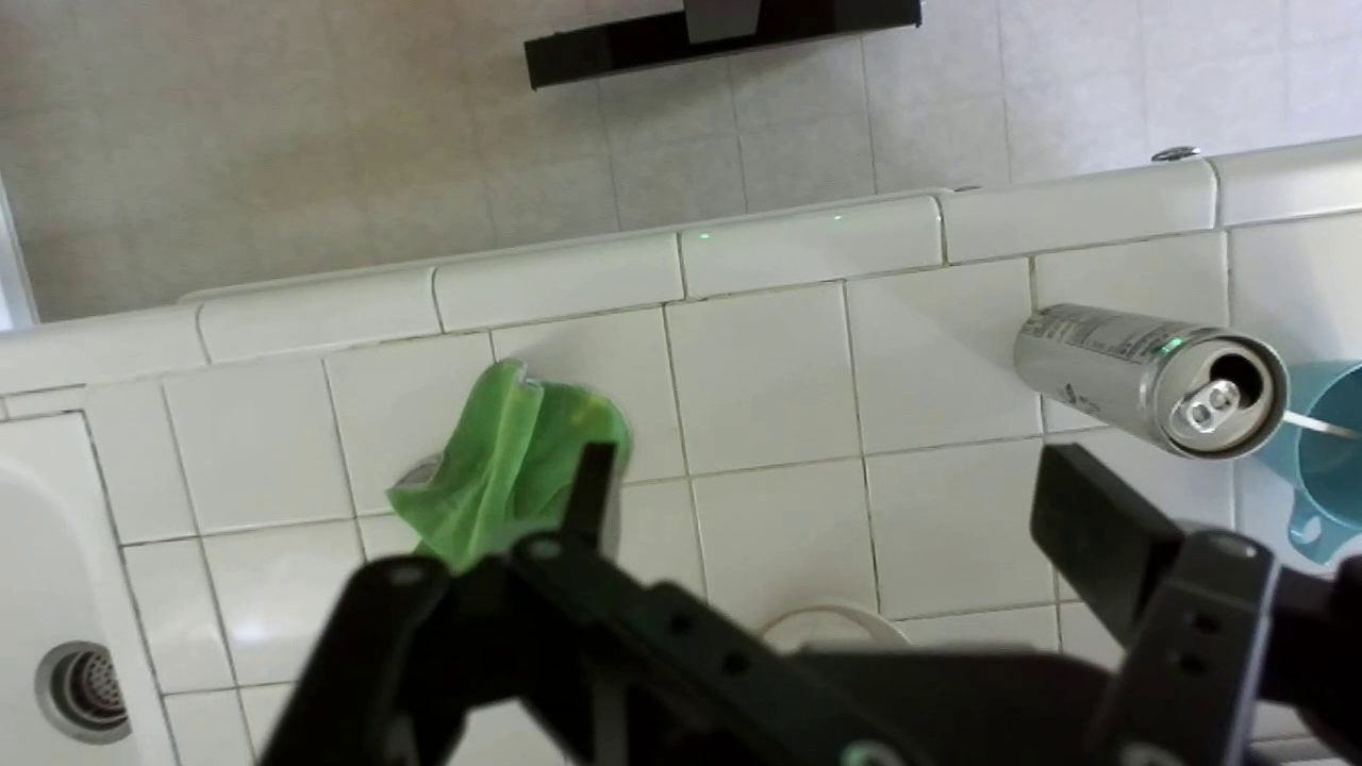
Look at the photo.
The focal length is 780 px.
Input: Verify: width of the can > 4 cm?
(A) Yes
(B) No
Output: A
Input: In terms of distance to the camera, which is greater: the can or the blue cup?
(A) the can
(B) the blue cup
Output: B
